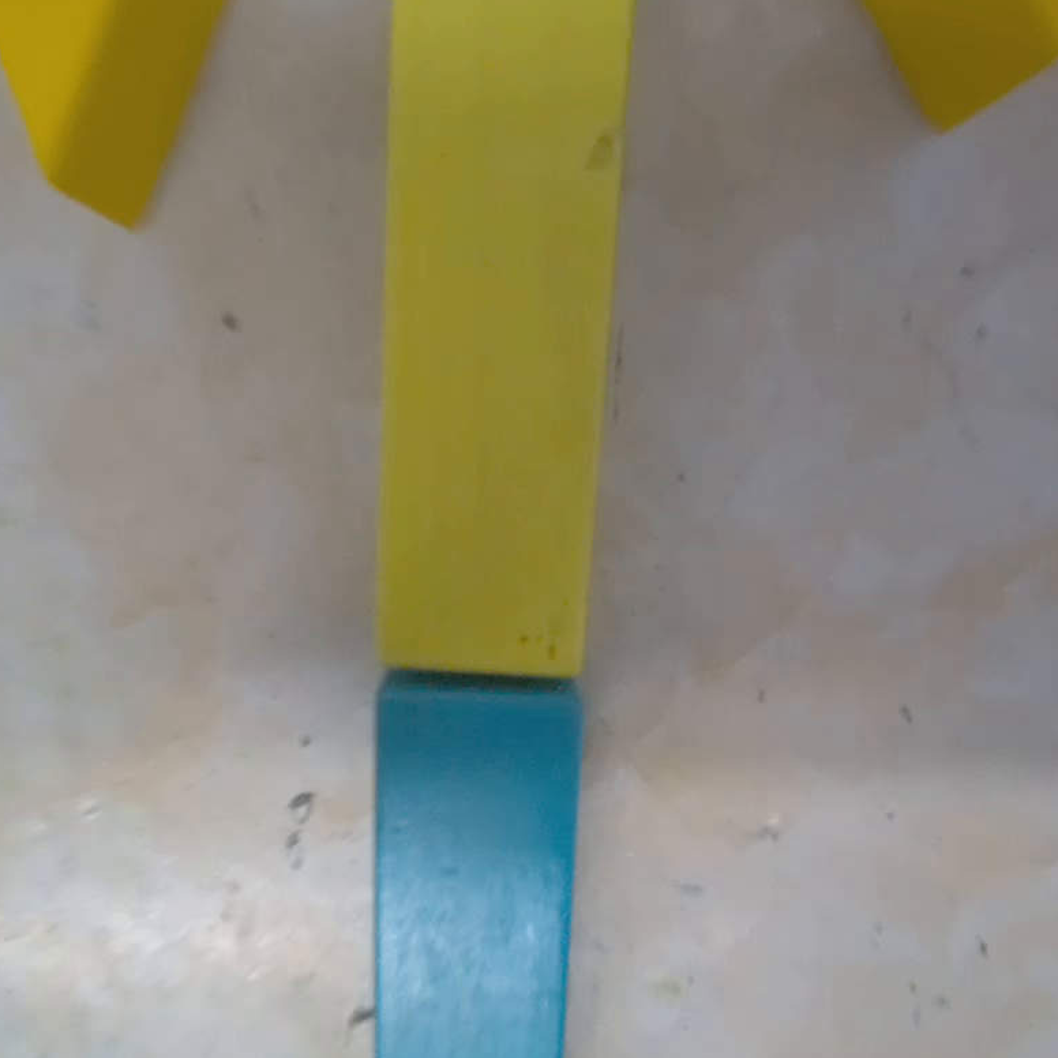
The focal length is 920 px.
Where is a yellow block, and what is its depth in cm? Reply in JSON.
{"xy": [511, 6], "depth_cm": 10.4}
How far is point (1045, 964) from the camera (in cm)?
14.2
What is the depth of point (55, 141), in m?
0.101
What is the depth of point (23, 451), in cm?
13.2
